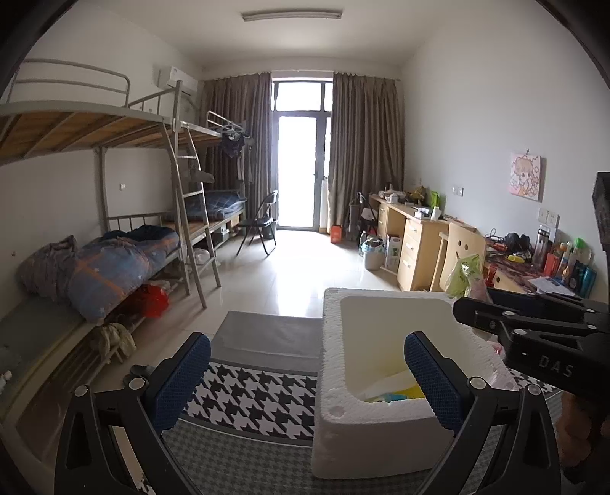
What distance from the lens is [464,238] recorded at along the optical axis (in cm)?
103.1

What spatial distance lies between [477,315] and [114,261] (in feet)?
4.281

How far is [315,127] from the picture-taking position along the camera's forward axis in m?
3.327

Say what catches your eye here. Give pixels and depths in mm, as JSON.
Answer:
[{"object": "houndstooth cloth", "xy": [248, 396], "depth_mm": 298}, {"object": "tissue pack", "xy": [463, 276], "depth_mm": 162}, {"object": "box", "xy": [381, 438], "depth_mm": 127}]

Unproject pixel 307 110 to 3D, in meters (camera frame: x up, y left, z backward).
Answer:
(2.526, -0.011, -3.224)

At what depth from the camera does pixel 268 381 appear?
1.081 feet

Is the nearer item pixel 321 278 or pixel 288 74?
pixel 321 278

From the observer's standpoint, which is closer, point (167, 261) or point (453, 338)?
point (453, 338)

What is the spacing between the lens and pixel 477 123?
136.0cm

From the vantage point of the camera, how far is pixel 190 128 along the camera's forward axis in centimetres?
158.7

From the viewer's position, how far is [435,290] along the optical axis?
141.3 cm

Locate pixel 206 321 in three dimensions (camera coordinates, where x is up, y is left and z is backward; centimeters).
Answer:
(-41.9, 73.8, -159.1)

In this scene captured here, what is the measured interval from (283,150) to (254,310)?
2.788m

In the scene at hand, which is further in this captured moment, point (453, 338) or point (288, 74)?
point (288, 74)

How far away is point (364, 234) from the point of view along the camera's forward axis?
2888 mm

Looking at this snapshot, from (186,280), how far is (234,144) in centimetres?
168.4

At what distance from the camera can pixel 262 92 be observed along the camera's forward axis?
294.5 cm

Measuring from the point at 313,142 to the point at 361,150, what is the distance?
2.556ft
